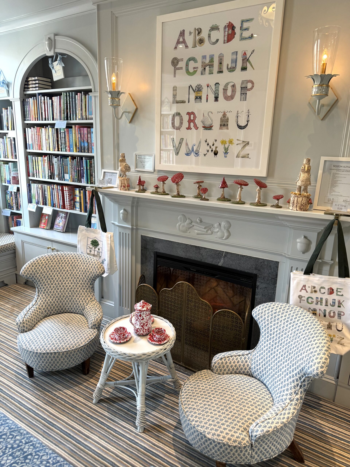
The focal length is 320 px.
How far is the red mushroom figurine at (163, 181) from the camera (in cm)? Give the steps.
Edges: (162, 175), (163, 195)
Actual span ≈ 14.5 cm
Span in the image = √((163 − 162)² + (195 − 175)²) = 20 px
Depth = focal length × actual span ÷ span in the image = 320 × 14.5 ÷ 20 = 232.0 cm
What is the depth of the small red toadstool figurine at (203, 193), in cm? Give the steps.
Edges: (204, 187), (204, 200)
Actual span ≈ 9.4 cm
Span in the image = 200 − 187 = 13 px
Depth = focal length × actual span ÷ span in the image = 320 × 9.4 ÷ 13 = 231.4 cm
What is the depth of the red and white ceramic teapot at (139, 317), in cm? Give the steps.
Edges: (141, 300), (144, 335)
Actual span ≈ 21.7 cm
Span in the image = √((144 − 141)² + (335 − 300)²) = 35 px
Depth = focal length × actual span ÷ span in the image = 320 × 21.7 ÷ 35 = 198.4 cm
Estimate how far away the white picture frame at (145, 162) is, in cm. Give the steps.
Edges: (134, 162), (154, 162)
Actual span ≈ 16.0 cm
Span in the image = 154 − 134 = 20 px
Depth = focal length × actual span ÷ span in the image = 320 × 16.0 ÷ 20 = 256.0 cm
